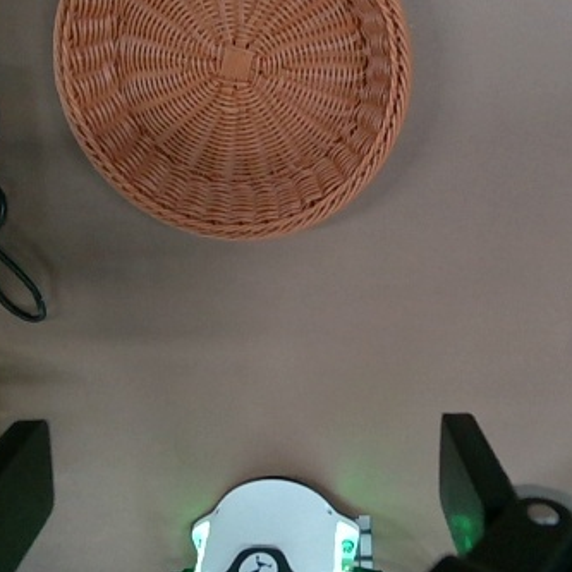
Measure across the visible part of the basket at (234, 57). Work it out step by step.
True size ≈ 29.0 cm
Edge pixels: (55, 56), (409, 56)
Size in the image = 409 − 55 = 354 px
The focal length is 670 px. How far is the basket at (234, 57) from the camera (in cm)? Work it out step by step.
Distance from the camera = focal length × true size / size in the image = 670 × 29.0 / 354 = 54.9 cm
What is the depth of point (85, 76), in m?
0.566
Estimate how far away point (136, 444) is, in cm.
73.1
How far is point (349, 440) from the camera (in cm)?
71.8
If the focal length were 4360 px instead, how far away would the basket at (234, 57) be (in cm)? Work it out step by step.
Distance from the camera = focal length × true size / size in the image = 4360 × 29.0 / 354 = 357.2 cm
